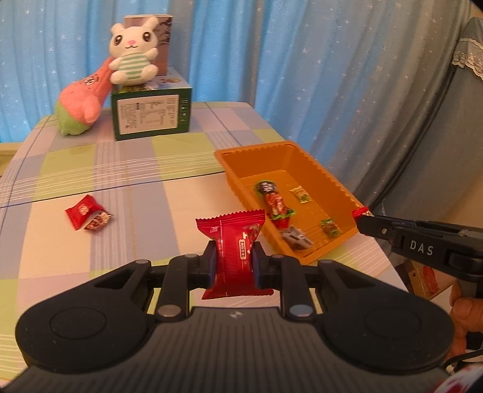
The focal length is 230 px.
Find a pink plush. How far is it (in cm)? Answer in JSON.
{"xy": [80, 102], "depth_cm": 44.5}
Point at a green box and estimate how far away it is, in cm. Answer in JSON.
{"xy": [150, 113], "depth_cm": 50.2}
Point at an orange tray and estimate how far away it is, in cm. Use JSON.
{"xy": [328, 178], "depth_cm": 44.0}
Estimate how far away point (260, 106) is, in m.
0.92
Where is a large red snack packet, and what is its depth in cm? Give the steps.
Location: (234, 238)
Opposite edges: (229, 213), (237, 296)
Size in the image = √((237 − 229)² + (296 − 213)²) = 83 px
Real size ≈ 5.6 cm
Depth = focal length × real size / size in the image = 230 × 5.6 / 83 = 15.5 cm
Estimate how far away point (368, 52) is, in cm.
71.3
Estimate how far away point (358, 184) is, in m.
1.15
